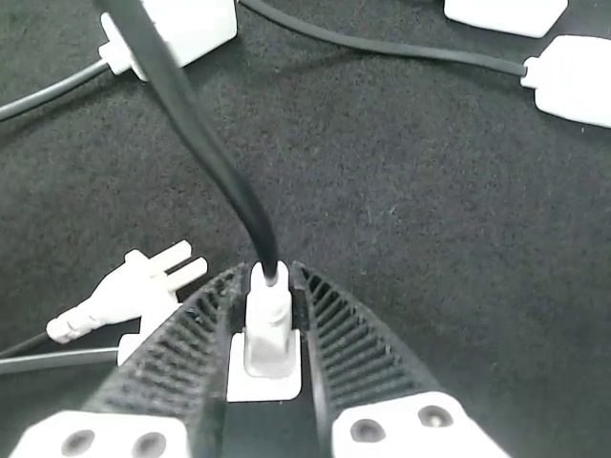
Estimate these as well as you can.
1. Tell me the distance from the viewpoint to the loose two-prong plug at pixel column 144, row 284.
13.7 cm.
2. Tell me the distance from the viewpoint to the white plug at pixel column 268, row 329.
11.9 cm.
3. Tell me the distance from the viewpoint to pixel column 388, row 168.
17.3 cm.
4. Tell me the distance from the viewpoint to pixel column 370, row 200.
16.8 cm.
